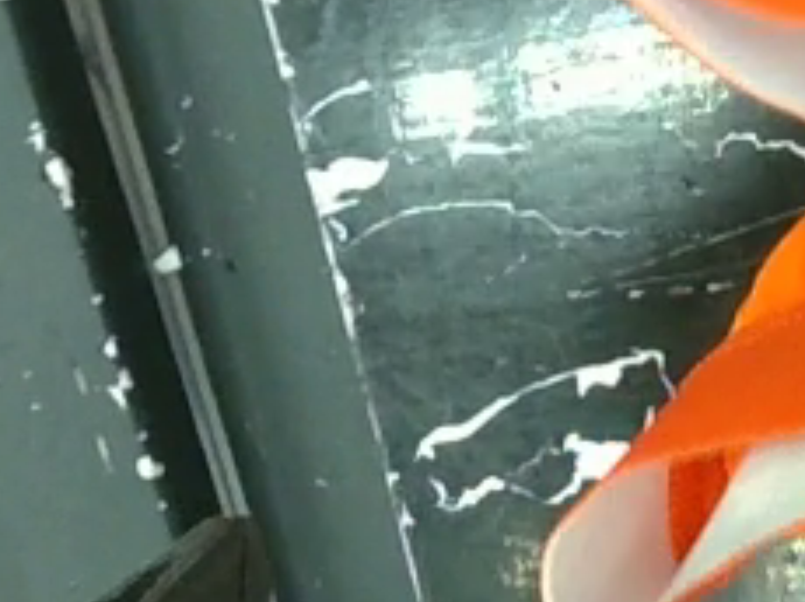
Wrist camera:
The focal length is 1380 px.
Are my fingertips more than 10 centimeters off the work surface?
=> No
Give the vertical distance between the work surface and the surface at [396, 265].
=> Roughly 0.0 centimeters
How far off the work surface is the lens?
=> Roughly 17.7 centimeters
